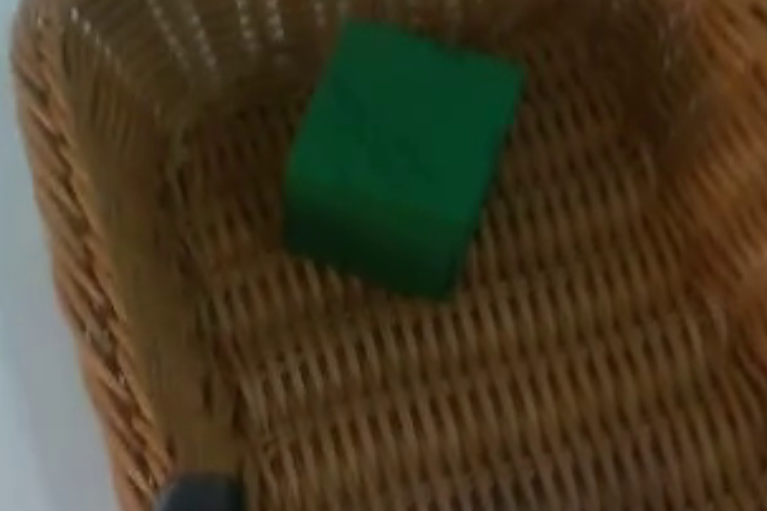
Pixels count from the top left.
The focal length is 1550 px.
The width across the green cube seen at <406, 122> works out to 49 millimeters.
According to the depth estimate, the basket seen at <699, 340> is 416 millimeters from the camera.
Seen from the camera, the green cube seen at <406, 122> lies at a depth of 393 millimeters.
